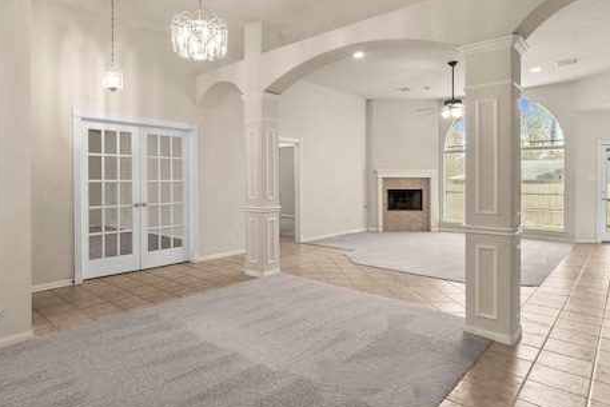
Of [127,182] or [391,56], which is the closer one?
[127,182]

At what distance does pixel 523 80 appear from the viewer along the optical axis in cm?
824

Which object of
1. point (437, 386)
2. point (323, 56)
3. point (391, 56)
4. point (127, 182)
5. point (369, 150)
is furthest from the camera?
point (369, 150)

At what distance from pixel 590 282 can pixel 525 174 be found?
4.47 m

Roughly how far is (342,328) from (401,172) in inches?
278

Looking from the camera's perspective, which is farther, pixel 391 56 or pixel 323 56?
pixel 391 56

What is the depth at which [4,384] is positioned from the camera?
89.0 inches

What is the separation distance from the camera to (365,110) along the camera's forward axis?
9.74 metres

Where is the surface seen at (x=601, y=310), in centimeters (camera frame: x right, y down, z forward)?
(284, 102, 406)

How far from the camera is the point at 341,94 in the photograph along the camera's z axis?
8.92m

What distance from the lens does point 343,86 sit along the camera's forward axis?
8.35 metres

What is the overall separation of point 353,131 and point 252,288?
588 centimetres

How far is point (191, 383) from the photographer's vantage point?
2.37 meters

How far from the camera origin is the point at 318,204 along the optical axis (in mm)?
8355

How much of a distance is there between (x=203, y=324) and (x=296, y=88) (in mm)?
5579

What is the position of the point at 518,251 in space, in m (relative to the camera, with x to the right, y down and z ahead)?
(1.68, 0.37, 3.26)

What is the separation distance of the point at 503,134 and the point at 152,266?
452cm

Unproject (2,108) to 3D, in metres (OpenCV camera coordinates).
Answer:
(-2.30, -0.72, 2.71)

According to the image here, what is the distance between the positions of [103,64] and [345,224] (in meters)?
6.10

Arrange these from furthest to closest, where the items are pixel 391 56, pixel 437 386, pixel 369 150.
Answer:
pixel 369 150, pixel 391 56, pixel 437 386

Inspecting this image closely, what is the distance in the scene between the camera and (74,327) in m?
3.16

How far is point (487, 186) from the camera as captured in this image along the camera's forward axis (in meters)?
3.16
